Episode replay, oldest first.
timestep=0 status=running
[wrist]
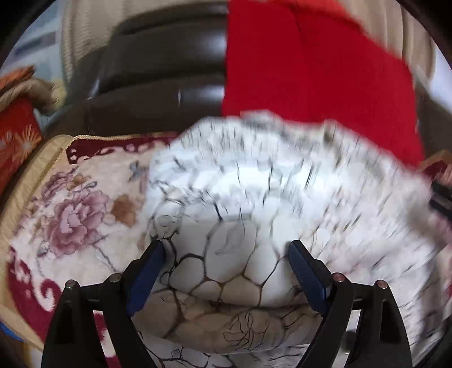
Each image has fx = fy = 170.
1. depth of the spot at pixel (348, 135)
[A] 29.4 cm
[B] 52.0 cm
A
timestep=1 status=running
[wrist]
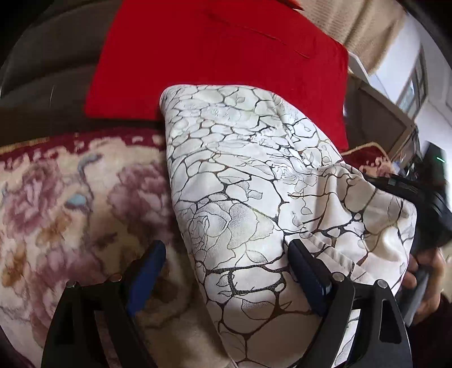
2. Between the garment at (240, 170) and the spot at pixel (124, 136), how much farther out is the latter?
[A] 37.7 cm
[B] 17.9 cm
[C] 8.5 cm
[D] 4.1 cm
C
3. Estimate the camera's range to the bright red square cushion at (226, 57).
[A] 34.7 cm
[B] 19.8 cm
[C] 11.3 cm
A
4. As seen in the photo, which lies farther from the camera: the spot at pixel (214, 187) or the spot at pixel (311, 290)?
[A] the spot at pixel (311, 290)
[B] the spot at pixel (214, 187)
B
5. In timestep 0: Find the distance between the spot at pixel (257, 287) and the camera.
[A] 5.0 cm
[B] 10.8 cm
B
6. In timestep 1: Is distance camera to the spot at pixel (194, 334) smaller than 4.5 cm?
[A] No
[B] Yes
A
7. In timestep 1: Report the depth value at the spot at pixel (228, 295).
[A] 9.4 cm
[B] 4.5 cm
A
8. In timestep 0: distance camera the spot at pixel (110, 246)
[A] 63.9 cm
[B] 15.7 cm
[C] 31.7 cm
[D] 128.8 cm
B
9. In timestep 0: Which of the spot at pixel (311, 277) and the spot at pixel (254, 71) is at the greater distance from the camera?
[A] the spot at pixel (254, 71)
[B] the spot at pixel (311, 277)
A
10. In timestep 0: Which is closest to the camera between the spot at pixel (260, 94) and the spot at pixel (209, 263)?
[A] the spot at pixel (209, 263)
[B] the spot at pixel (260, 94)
A
